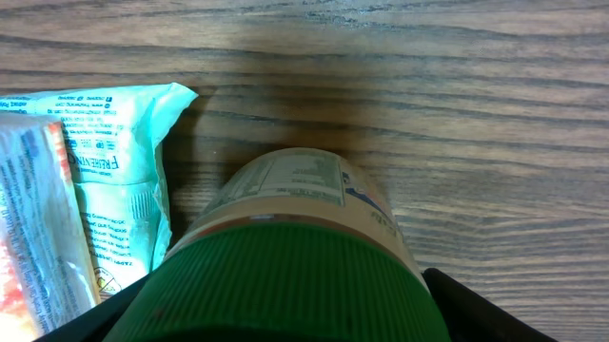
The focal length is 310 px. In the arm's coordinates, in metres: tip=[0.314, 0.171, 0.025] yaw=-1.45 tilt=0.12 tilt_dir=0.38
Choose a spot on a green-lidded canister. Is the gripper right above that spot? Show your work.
Green-lidded canister: pixel (288, 269)
Spot straight below the gripper: (304, 231)
Offset right in the image ≈ -0.002 m
Offset up in the image ≈ 0.028 m (as if seen from straight overhead; perspective puts the point's pixel below the landing spot)
Image right, in the arm's axes = (cos(yaw), sin(yaw)) = (cos(-1.45), sin(-1.45)) = (0.121, -0.993)
Image up, in the arm's axes = (-sin(yaw), cos(yaw)) = (0.993, 0.121)
Move = offset right × image right + offset up × image up = -0.002 × (0.121, -0.993) + 0.028 × (0.993, 0.121) = (0.028, 0.005) m
Target = tip + move = (0.314, 0.171) + (0.028, 0.005) = (0.342, 0.176) m
Length of the move = √(0.028² + 0.005²) = 0.028 m
Lined up (within 0.02 m)? 0.028 ≥ 0.02, so no
